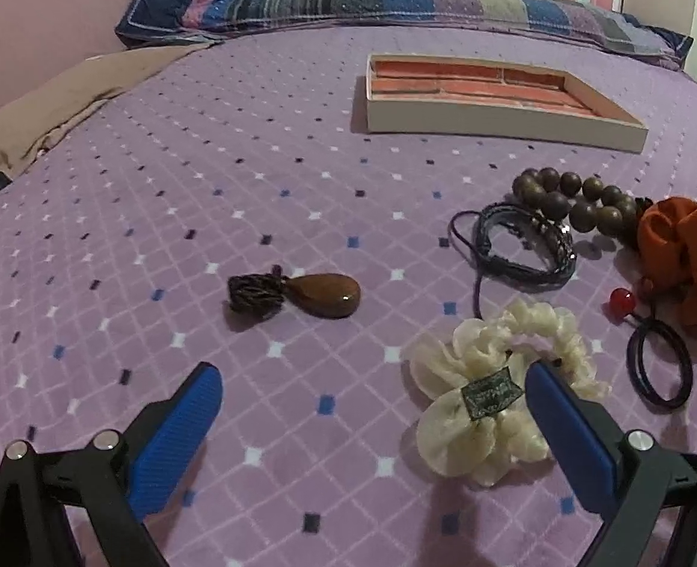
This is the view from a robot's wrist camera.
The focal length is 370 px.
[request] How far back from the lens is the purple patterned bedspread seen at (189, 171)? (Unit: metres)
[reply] 0.293 m
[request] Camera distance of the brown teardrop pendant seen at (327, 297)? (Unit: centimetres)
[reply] 18.1 cm
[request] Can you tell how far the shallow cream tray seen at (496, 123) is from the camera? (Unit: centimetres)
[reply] 31.7 cm
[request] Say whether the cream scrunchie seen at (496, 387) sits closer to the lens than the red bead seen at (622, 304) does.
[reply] Yes
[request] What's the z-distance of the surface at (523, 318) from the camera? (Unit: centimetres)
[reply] 14.0 cm
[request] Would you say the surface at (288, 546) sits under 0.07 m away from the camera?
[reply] No
